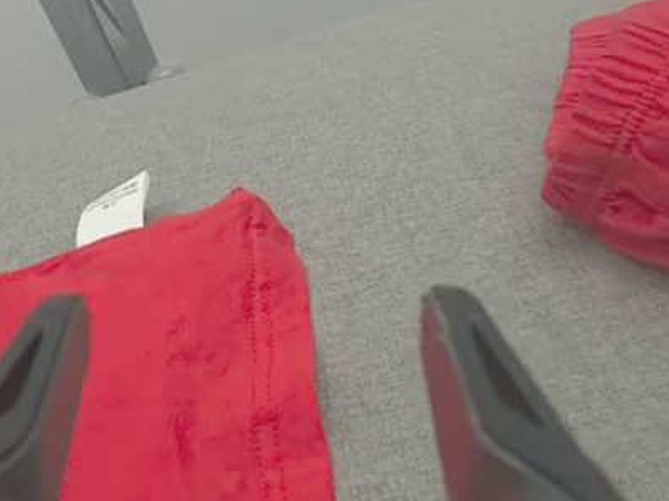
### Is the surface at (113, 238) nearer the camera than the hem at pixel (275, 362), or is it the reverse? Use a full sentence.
The nearer to the camera, of the surface at (113, 238) and the hem at pixel (275, 362), is the hem at pixel (275, 362).

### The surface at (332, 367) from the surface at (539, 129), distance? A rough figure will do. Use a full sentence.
As the crow flies, the surface at (332, 367) to the surface at (539, 129) is 12 cm.

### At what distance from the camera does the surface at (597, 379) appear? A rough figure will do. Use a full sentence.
From where the picture was taken, the surface at (597, 379) is about 21 cm away.

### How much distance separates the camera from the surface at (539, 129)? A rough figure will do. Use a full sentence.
The surface at (539, 129) has a depth from the camera of 30 cm.

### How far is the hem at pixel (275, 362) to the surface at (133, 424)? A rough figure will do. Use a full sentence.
The surface at (133, 424) lies at a distance from the hem at pixel (275, 362) of about 4 cm.

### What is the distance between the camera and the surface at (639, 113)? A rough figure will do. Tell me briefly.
The surface at (639, 113) sits 21 cm from the camera.

